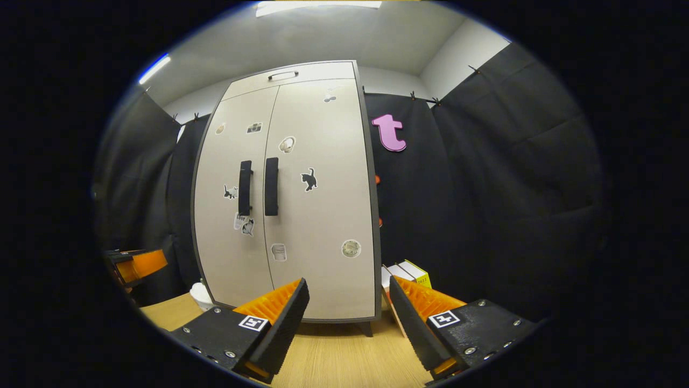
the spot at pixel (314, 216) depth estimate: 38.5 cm
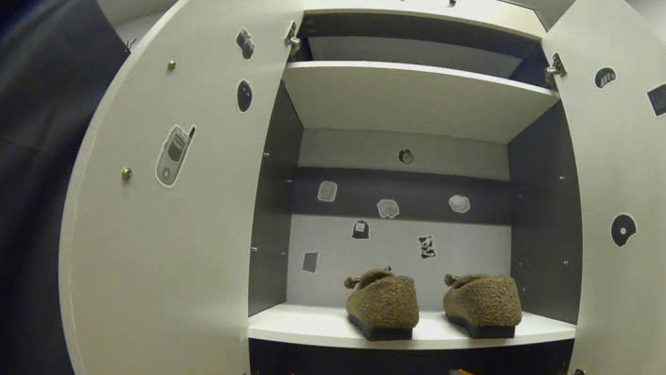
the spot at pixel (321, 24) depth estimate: 54.2 cm
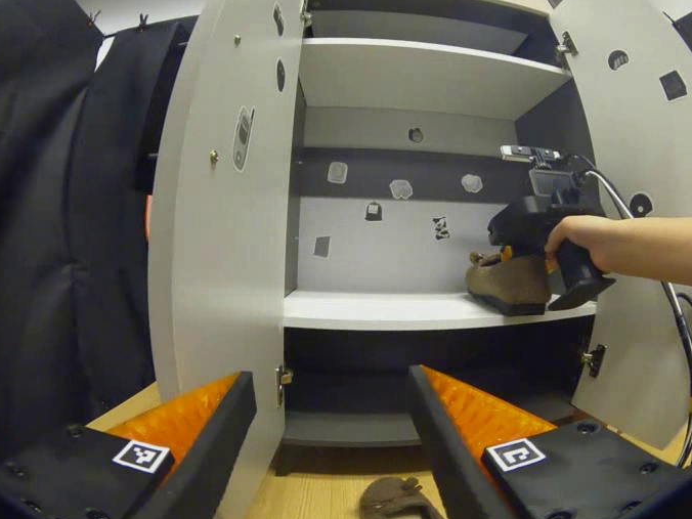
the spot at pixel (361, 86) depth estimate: 53.8 cm
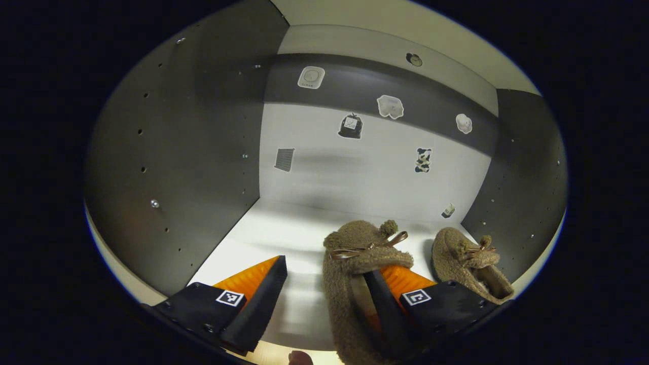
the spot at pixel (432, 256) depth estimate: 17.7 cm
